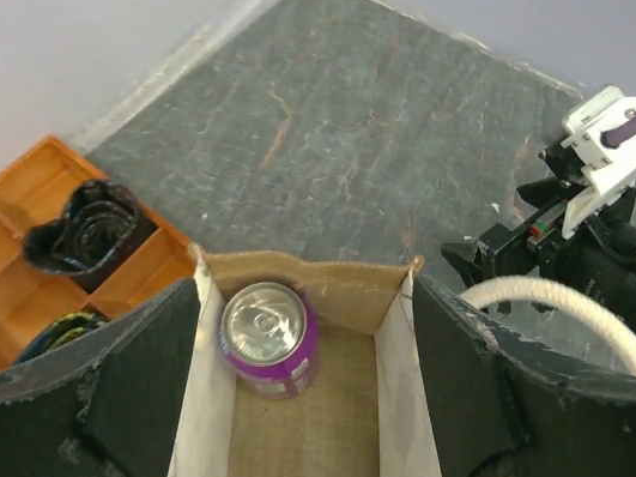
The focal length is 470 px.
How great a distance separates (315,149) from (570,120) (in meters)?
0.294

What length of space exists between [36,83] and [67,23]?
63 mm

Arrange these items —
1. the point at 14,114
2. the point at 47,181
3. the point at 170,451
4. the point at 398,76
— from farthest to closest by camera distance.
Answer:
the point at 398,76 → the point at 47,181 → the point at 14,114 → the point at 170,451

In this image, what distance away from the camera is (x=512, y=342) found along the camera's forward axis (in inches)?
3.65

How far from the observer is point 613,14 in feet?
1.580

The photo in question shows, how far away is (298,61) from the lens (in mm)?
561

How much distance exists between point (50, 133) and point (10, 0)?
129 millimetres

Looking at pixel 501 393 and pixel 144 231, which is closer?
pixel 501 393

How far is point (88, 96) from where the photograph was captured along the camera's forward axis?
0.480 metres

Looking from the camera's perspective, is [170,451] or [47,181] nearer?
[170,451]

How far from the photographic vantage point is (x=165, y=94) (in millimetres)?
542

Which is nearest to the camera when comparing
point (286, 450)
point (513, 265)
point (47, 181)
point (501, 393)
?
point (501, 393)

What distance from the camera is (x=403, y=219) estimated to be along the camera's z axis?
459 mm

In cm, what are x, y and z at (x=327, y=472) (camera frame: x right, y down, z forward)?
(0.7, 17.8, 35.8)

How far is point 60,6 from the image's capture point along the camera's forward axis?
41.0cm

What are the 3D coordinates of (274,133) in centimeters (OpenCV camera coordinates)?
(-4.8, -11.6, 51.2)

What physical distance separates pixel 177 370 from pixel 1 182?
0.419 m

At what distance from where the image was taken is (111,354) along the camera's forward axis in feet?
0.287

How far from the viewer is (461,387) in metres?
0.101

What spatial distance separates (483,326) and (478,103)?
0.477 m

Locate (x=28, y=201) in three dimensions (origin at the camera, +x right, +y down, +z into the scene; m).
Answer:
(-0.294, -0.037, 0.464)

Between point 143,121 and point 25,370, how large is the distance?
49.4 cm

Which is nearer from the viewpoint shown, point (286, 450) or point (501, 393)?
point (501, 393)
